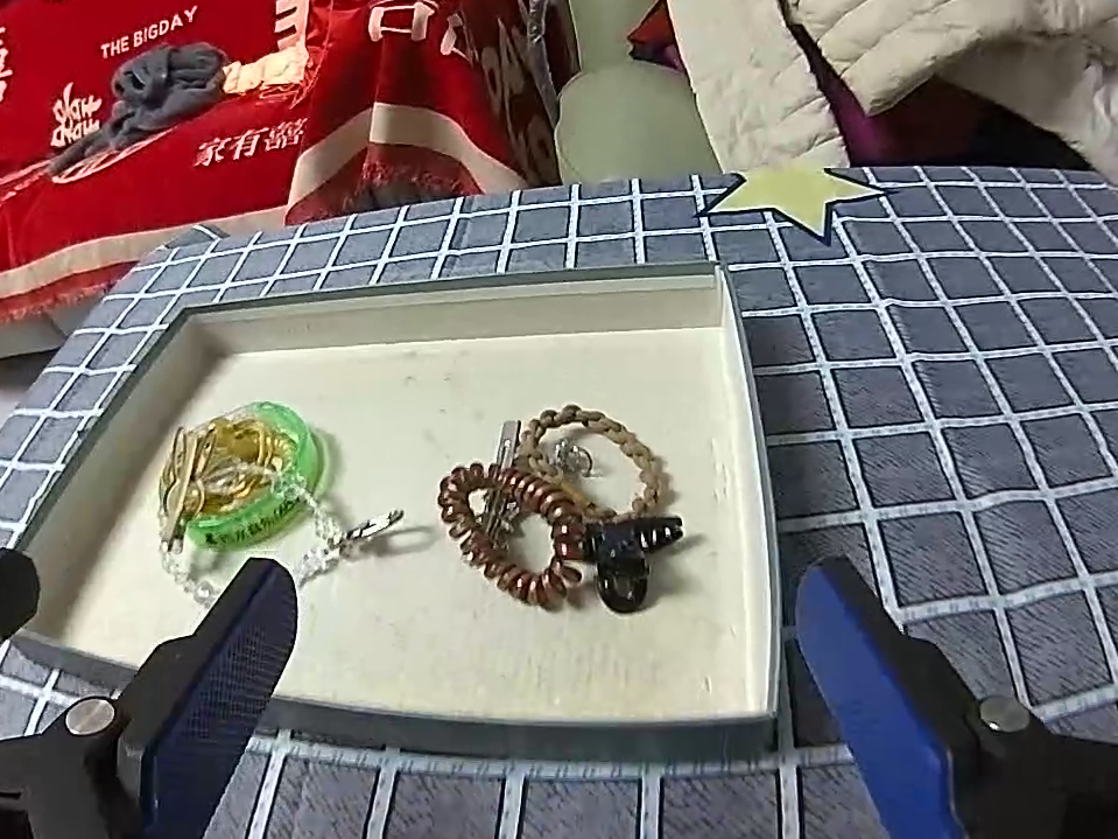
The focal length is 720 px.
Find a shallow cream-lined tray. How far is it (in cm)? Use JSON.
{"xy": [417, 651], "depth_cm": 22.2}
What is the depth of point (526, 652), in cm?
21.7
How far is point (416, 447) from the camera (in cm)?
29.7
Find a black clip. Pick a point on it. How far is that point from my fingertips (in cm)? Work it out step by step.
Where the fingertips would meet: pixel (549, 575), depth ≈ 12.9 cm
Black clip: pixel (618, 546), depth ≈ 22.3 cm
Ahead = object depth − fingertip depth = 22.3 − 12.9 = 9.4 cm
Right of the fingertips ≈ 2.3 cm
Down from the fingertips ≈ 1.7 cm
Total distance = √(ahead² + right² + down²) = √(9.4² + 2.3² + 1.7²) = 9.8 cm
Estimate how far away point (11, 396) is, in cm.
136.2
